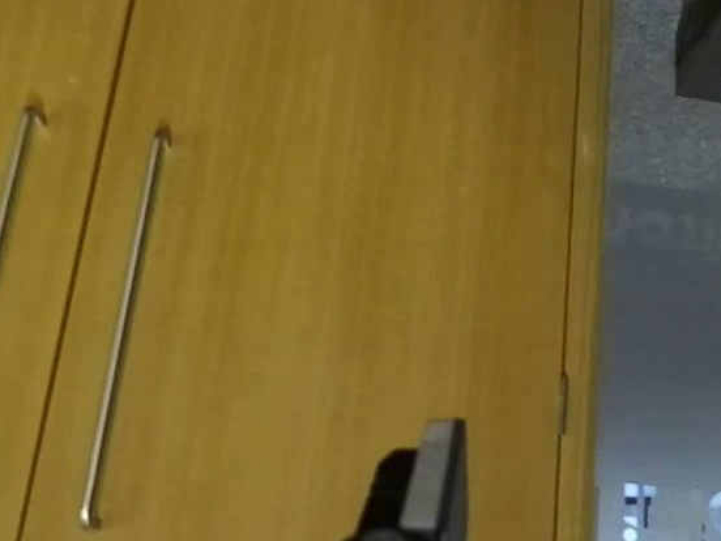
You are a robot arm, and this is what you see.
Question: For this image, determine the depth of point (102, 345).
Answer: 154 centimeters.

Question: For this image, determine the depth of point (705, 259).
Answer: 168 centimeters.

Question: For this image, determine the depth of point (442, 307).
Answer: 157 centimeters.

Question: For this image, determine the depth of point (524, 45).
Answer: 178 centimeters.

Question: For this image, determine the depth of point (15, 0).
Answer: 177 centimeters.

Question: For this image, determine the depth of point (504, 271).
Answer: 160 centimeters.

